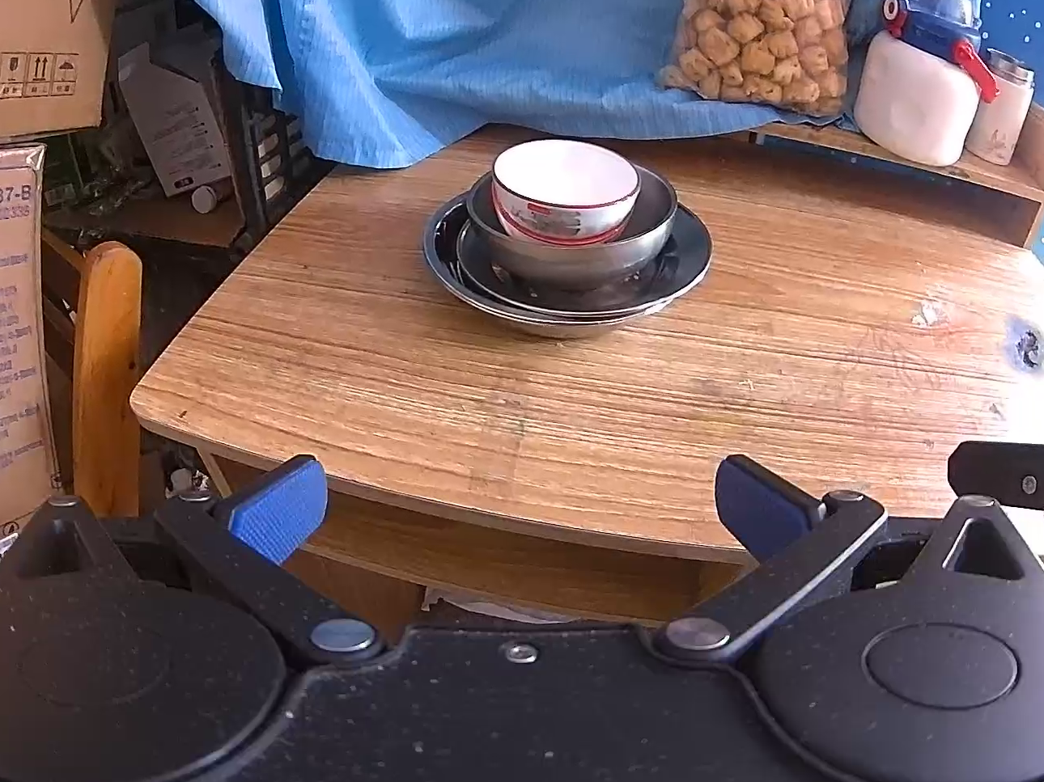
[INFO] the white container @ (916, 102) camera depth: 399 millimetres
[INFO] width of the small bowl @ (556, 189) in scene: 82 millimetres
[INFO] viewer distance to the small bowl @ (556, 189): 336 millimetres
